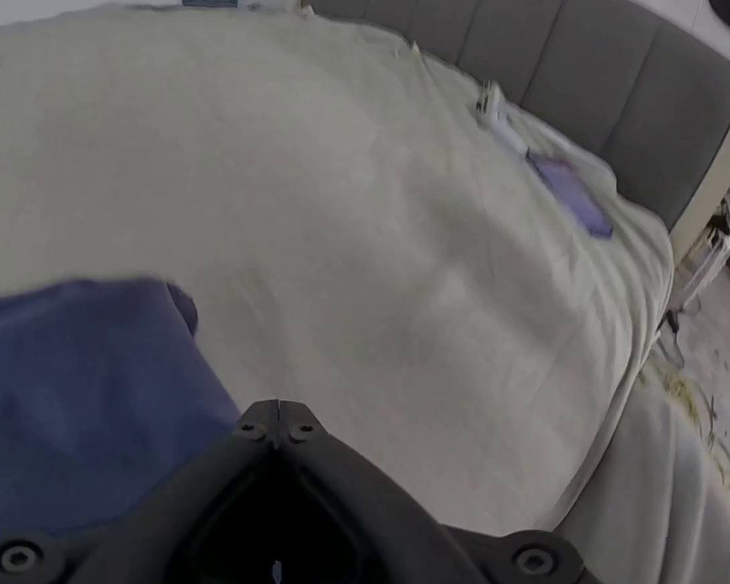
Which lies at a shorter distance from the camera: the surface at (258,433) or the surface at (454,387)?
The surface at (258,433).

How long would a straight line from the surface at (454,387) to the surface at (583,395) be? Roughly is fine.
12 cm.

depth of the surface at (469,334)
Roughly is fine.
25 cm.

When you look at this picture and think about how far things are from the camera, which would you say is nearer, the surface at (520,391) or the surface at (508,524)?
The surface at (508,524).

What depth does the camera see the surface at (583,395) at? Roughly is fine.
25 cm.

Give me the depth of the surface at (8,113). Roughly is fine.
21 cm.

